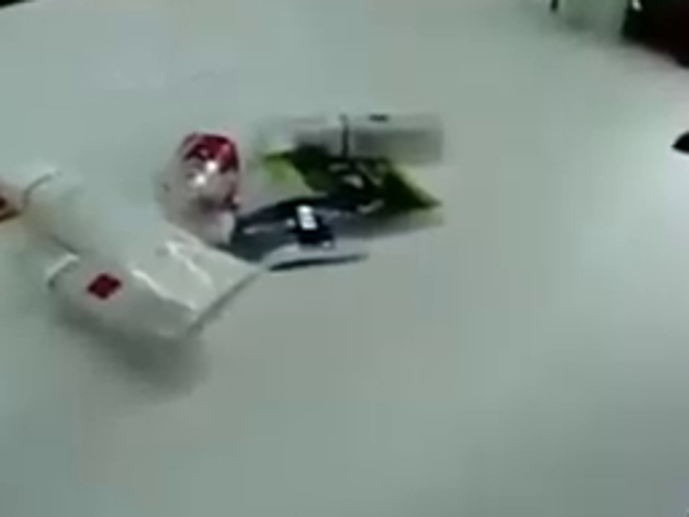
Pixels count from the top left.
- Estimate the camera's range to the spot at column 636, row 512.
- 21.7 centimeters
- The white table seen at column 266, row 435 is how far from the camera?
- 24.2 centimeters
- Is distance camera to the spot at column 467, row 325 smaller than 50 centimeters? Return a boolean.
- True
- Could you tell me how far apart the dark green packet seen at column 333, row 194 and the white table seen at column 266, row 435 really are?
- 19.1 centimeters
